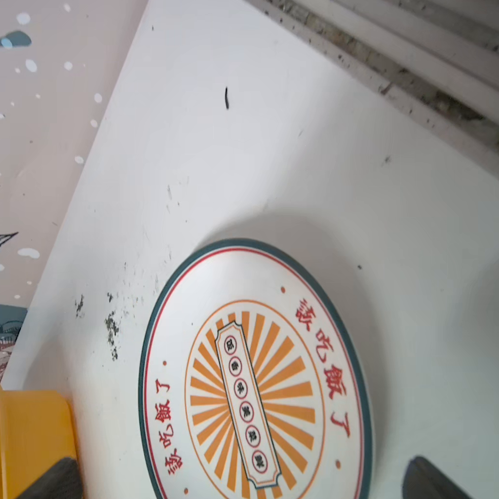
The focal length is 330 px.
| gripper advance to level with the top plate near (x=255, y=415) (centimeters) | 7.9 |
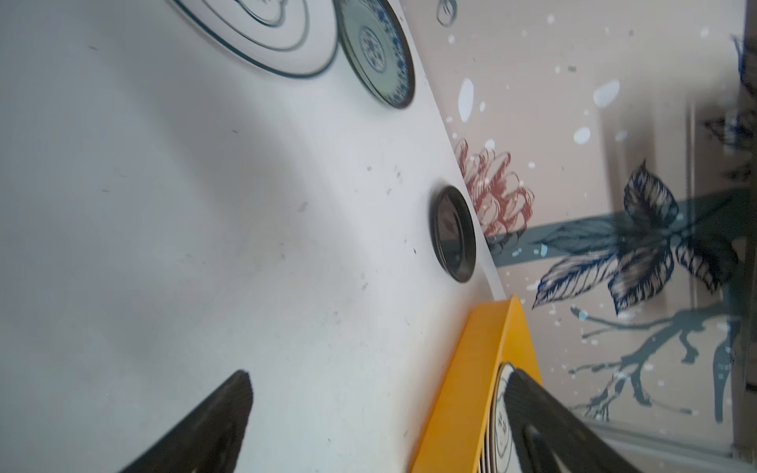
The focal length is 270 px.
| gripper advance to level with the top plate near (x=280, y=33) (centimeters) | 21.6 |
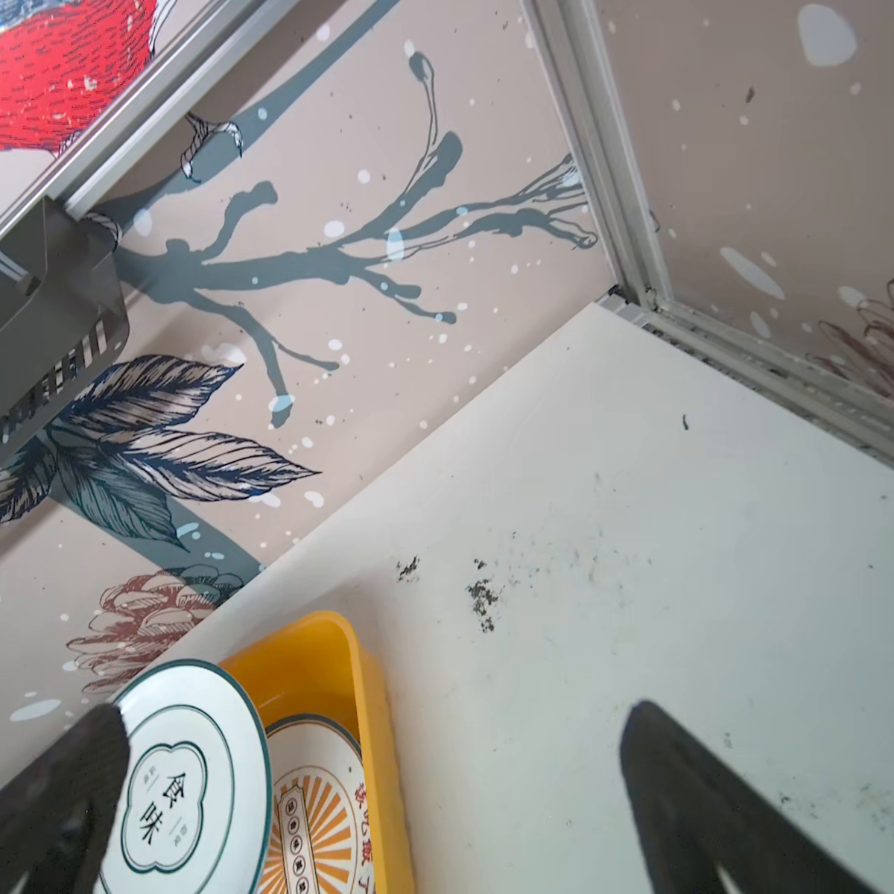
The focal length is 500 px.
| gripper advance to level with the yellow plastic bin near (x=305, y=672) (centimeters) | 28.3 |
